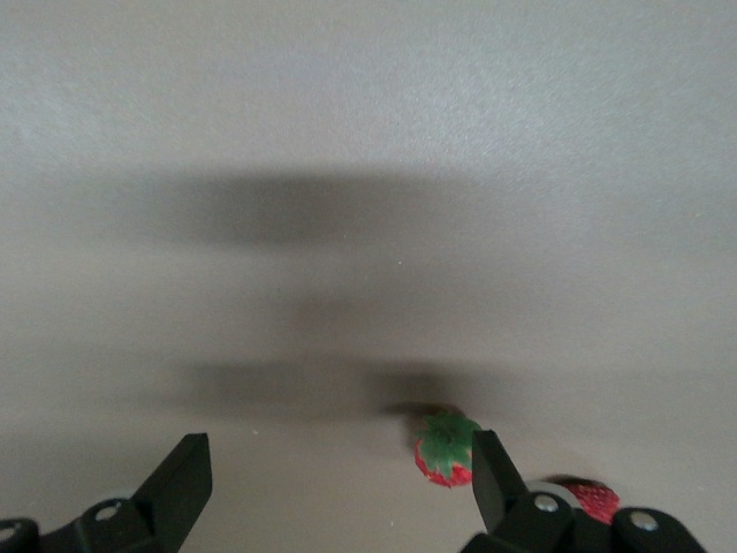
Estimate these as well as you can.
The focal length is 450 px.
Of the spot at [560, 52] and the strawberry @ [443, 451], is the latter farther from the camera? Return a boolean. True
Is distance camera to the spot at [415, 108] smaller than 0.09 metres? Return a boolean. False
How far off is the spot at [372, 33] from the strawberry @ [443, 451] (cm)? 17.3 centimetres.
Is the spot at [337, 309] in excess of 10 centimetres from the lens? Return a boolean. True
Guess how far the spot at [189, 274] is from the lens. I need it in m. 0.198 metres.
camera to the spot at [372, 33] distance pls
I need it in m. 0.169 metres.
